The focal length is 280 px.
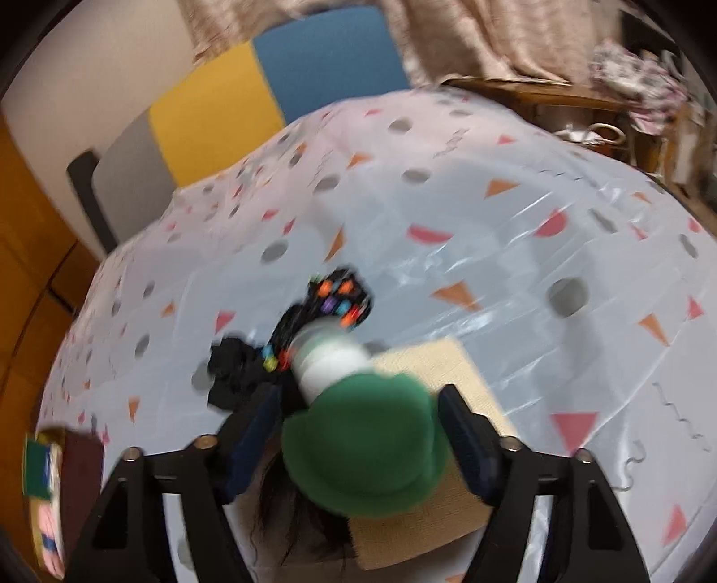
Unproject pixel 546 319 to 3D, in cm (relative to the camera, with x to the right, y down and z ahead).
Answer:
(11.8, 0.4, 14.3)

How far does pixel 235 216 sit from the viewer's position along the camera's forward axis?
0.436 meters

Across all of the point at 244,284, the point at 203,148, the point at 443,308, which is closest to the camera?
the point at 443,308

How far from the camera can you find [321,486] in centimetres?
9.8

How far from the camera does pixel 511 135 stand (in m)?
0.249

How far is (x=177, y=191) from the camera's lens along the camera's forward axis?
605 millimetres

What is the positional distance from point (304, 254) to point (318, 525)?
0.216 meters

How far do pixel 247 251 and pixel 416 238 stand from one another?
191mm

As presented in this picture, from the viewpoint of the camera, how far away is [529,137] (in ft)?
0.799

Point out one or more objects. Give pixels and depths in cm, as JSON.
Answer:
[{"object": "black beaded hair accessory", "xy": [340, 300], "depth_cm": 16.6}, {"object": "green-capped bottle", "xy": [363, 444], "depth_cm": 9.6}, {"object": "beige mat", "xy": [430, 363], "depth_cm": 14.1}, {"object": "black scrunchie", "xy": [232, 367], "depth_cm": 15.2}]

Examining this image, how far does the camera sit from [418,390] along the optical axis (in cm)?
10.8

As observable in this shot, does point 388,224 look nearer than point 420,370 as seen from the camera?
No

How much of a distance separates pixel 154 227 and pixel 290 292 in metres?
0.558

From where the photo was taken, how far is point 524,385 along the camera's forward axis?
0.128 m

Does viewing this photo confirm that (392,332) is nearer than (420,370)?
No

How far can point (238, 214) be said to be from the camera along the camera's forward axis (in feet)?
1.420

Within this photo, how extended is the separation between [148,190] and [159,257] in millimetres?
471

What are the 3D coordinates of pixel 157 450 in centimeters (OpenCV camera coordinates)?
(-16.5, 11.4, 16.4)
